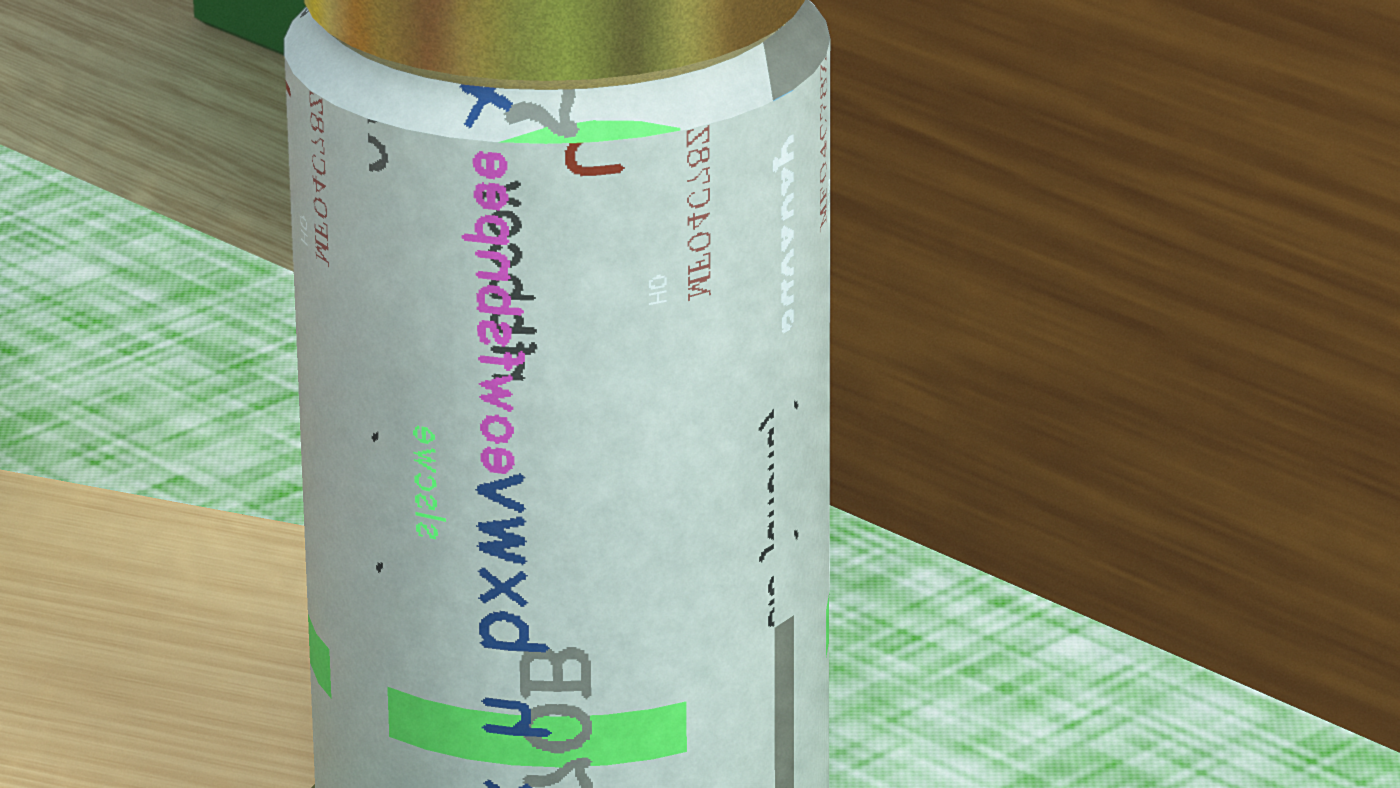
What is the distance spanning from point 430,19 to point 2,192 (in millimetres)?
300

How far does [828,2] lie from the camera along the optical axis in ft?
4.061

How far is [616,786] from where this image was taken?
2.375 feet

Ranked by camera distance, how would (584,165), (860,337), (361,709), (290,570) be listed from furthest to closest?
1. (860,337)
2. (290,570)
3. (361,709)
4. (584,165)

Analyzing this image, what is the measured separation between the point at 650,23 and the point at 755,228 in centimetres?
3.2

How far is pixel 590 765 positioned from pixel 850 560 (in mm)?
130

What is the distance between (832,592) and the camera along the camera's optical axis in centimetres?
83.5

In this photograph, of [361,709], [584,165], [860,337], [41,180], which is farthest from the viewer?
[860,337]

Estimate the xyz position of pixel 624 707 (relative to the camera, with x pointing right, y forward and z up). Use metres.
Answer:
(-0.009, 0.719, -0.039)

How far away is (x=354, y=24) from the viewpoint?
2.277 ft

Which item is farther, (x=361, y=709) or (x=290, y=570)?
(x=290, y=570)

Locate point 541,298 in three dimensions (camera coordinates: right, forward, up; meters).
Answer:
(-0.019, 0.694, 0.012)

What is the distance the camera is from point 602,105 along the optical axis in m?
0.688

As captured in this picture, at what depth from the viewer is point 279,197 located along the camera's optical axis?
106.62 inches

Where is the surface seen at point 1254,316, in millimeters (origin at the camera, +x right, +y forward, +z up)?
(114, 1174, 16)

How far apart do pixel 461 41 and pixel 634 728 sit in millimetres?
94

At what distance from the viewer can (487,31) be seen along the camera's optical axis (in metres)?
0.683

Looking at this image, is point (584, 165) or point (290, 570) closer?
point (584, 165)

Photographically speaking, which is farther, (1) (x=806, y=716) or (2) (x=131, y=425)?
(2) (x=131, y=425)

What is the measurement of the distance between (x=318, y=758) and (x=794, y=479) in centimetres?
7.7

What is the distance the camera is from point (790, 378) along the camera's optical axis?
71.6 centimetres

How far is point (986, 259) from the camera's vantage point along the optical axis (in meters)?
1.227

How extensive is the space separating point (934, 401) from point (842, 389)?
0.094 feet
